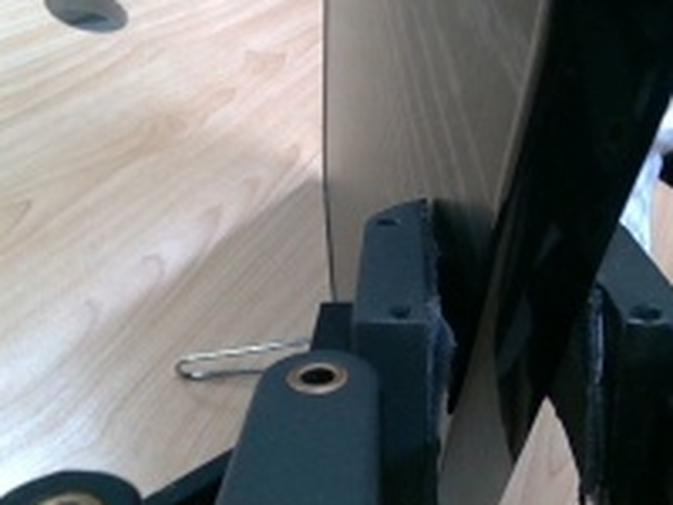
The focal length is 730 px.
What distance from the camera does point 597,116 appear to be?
63 mm

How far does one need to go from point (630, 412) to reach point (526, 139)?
32mm

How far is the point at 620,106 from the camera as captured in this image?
0.061 m

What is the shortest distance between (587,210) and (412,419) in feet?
0.100

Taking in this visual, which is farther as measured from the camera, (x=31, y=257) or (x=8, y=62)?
(x=8, y=62)

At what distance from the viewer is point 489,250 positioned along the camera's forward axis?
3.10 inches

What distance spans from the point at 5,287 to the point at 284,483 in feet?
0.988

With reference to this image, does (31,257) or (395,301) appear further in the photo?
(31,257)

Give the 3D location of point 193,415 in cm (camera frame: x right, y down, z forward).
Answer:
(-5.9, 6.9, 31.7)

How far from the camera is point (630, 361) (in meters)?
0.073

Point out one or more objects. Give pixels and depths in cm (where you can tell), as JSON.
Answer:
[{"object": "small metal clip", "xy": [230, 358], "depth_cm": 34.2}, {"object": "board", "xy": [462, 55]}]

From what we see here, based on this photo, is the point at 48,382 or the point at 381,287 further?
the point at 48,382

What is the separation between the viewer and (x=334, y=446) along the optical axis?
0.066 metres

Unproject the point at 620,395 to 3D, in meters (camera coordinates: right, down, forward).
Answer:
(0.030, 0.015, 0.074)

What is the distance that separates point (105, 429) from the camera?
0.991ft

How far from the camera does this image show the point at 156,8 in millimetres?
513

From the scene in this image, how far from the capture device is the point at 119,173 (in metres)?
0.398

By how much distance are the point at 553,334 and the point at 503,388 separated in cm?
1.1
